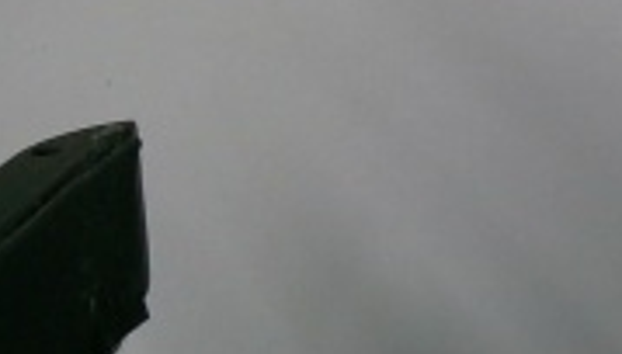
<question>So how far away from us is the point at (404, 74) in this picture? [mm]</question>
<answer>173 millimetres, roughly.</answer>
<question>How much distance separates the camera from the point at (286, 130)? [mm]</question>
<answer>Estimated at 173 millimetres.</answer>
<question>how far away is the point at (81, 251) from the camera in this shot
[mm]</question>
<answer>Somewhere near 68 millimetres.</answer>
